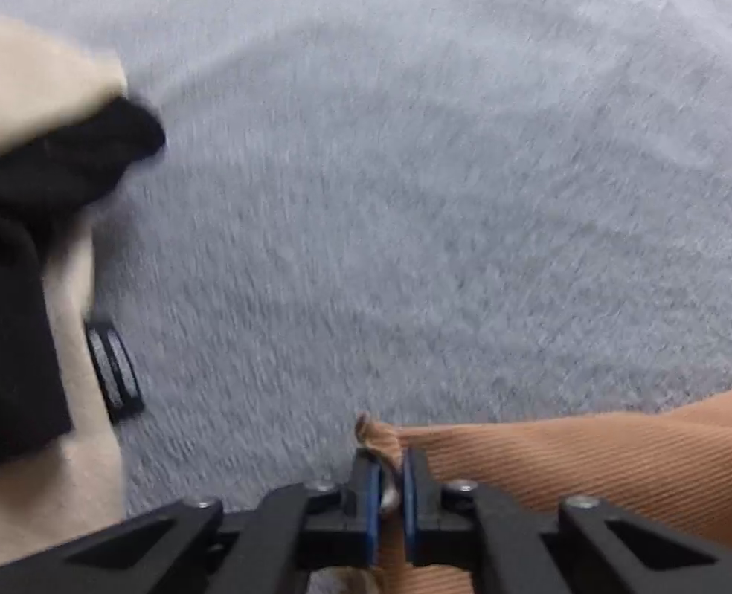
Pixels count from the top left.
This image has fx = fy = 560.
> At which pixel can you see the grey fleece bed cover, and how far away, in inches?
(x=431, y=139), 10 in
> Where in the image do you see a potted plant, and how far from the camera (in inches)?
Not found
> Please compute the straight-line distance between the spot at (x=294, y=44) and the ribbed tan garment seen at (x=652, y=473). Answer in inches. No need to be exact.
10 in
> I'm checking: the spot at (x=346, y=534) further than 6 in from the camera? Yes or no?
No
